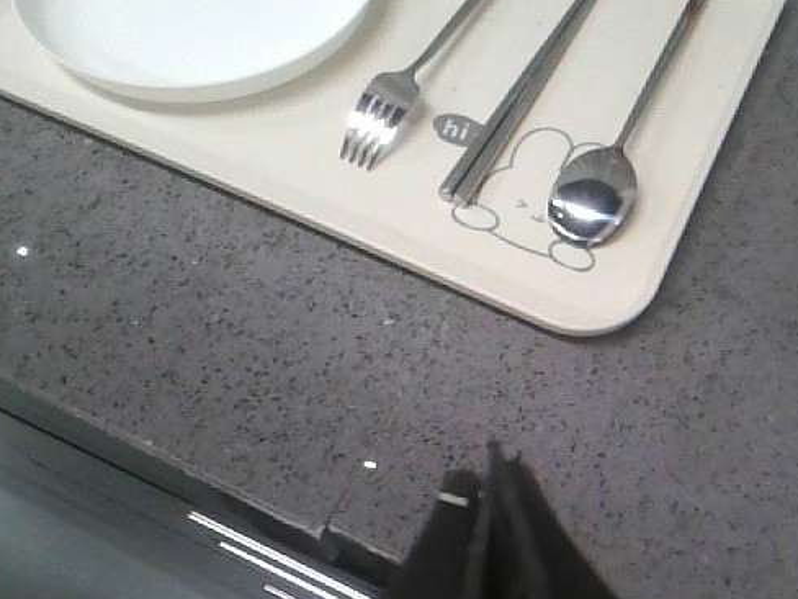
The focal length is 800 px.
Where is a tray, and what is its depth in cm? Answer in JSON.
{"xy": [265, 146], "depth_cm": 37.4}
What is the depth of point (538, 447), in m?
0.307
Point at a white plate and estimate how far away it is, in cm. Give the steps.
Position in the image: (157, 17)
Opposite edges: (18, 18), (360, 18)
Apparent span = 360 − 18 = 342 px
Actual span ≈ 16.5 cm
Distance = focal length × actual span ÷ apparent span = 800 × 16.5 ÷ 342 = 38.6 cm
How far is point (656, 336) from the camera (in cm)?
33.2
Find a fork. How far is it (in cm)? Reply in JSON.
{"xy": [393, 90], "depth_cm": 37.5}
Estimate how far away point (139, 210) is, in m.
0.357
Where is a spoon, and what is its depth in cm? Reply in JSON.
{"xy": [597, 187], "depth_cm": 35.5}
